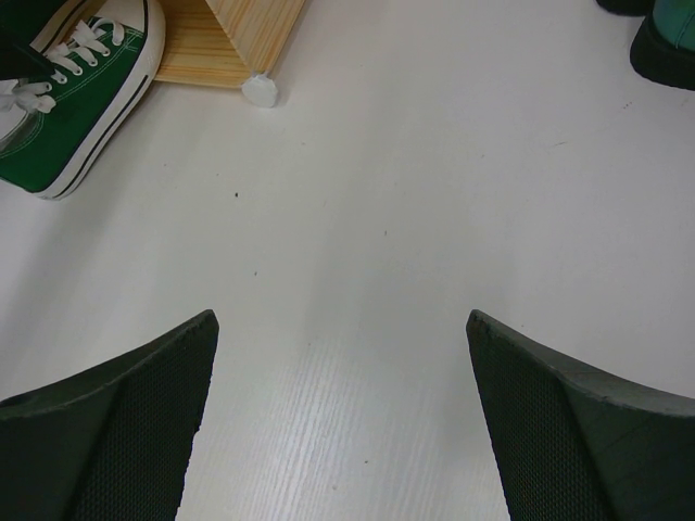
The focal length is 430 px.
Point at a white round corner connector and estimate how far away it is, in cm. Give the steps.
Position in the image: (258, 89)
Endpoints: (249, 78), (275, 104)
Size in the image = √((275 - 249)² + (104 - 78)²) = 37 px
True size ≈ 3.5 cm
Distance from the camera = focal length × true size / size in the image = 430 × 3.5 / 37 = 40.7 cm
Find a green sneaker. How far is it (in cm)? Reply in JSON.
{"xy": [76, 107], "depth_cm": 43.6}
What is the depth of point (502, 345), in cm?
11.6
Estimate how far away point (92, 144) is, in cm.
46.1
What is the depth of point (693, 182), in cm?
31.2
